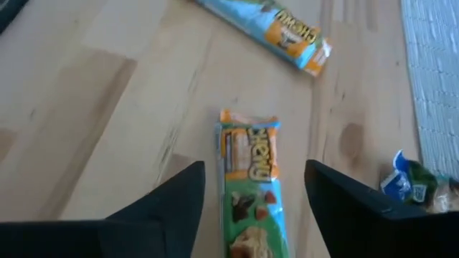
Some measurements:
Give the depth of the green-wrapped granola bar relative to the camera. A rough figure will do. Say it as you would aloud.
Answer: Twelve centimetres
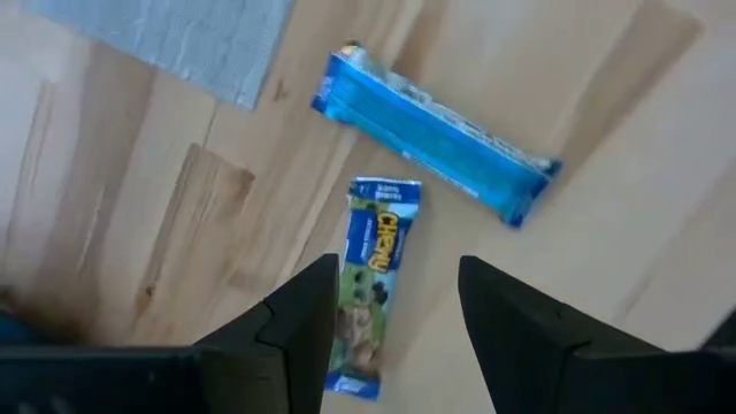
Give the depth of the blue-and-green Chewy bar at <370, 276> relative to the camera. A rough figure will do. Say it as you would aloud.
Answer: Twenty-one centimetres
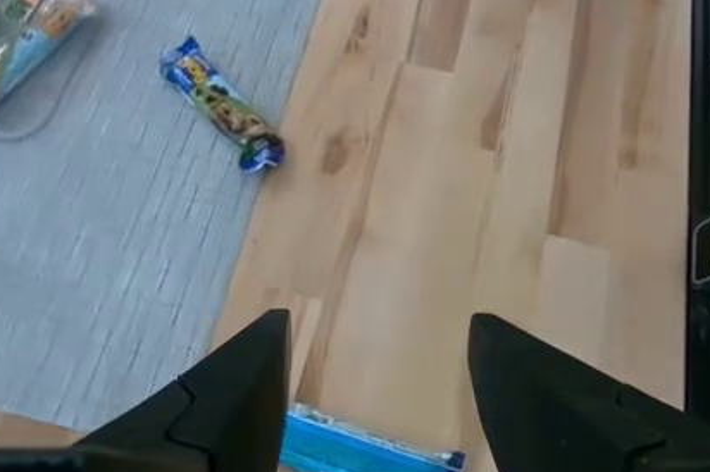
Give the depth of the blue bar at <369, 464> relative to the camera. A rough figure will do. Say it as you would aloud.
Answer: Thirty-one centimetres
